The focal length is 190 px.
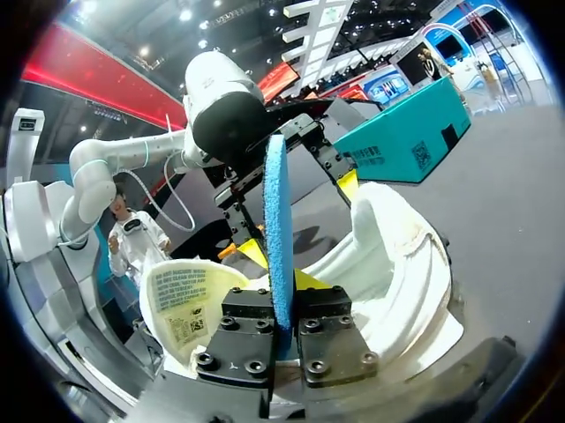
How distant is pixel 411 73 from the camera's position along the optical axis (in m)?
4.331

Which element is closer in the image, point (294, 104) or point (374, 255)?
point (374, 255)

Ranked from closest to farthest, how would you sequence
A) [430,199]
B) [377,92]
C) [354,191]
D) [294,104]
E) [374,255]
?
[374,255]
[354,191]
[430,199]
[294,104]
[377,92]

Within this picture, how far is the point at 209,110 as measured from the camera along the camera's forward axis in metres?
0.125

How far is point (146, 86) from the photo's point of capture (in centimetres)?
355.3

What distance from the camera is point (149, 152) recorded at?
0.465 metres

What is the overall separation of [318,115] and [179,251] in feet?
9.408

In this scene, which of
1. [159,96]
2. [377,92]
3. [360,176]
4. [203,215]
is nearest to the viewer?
[360,176]

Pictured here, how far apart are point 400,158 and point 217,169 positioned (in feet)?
8.427

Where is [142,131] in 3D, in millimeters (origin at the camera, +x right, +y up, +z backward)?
(-5043, 2555, -4877)

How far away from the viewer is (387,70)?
551.6 centimetres

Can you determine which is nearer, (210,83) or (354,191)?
(354,191)

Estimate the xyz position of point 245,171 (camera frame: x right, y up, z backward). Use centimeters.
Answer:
(-4.1, 3.4, -19.2)

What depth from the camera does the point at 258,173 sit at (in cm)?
18.9

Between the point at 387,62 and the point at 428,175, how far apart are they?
932.2 centimetres

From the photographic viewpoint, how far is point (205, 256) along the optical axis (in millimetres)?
2505

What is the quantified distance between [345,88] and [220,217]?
7115 millimetres

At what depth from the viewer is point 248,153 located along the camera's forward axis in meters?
0.183

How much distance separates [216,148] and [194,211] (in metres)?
2.701

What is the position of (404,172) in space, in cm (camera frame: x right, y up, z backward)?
(23.4, 6.1, -30.7)

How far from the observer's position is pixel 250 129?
157 millimetres

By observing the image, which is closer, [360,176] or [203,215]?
[360,176]

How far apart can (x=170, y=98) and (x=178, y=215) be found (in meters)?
4.750
